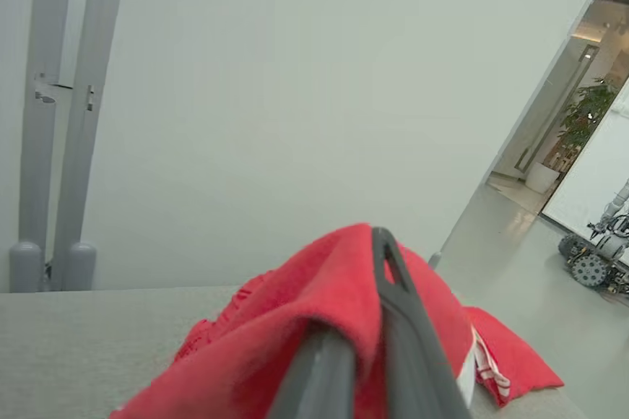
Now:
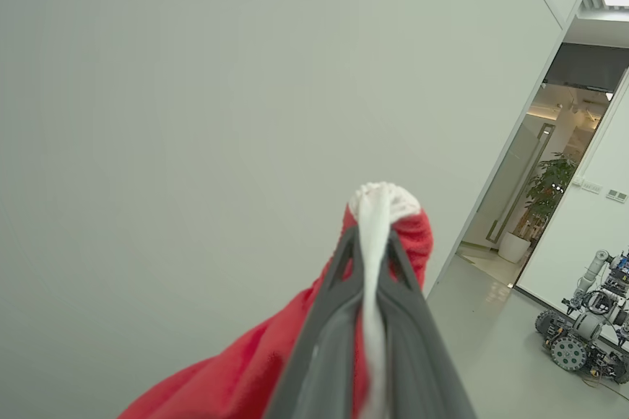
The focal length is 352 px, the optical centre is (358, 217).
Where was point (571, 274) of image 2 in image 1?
[599, 199]
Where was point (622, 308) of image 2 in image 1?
out of view
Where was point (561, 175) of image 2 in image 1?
[599, 103]
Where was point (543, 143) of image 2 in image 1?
[584, 67]
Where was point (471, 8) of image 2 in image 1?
out of view
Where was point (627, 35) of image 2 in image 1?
out of view
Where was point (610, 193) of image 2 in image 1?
out of view
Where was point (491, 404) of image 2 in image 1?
[514, 308]
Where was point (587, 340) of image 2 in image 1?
[608, 260]
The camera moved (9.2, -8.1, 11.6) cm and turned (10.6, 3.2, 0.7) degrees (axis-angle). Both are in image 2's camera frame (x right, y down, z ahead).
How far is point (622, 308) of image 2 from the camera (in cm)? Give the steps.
Same point in image 1: out of view, so can't triangulate
Depth by eye ~ 242.3 cm
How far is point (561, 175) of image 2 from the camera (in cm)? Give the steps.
Same point in image 1: (599, 103)
Lens distortion: small
Corrected for the turn = (599, 103) rotated by (-10.6, -3.2, -0.7) degrees = (561, 172)
Disparity in y = 172 - 175 = -3 px, too small to triangulate
Depth by eye ~ 362.1 cm
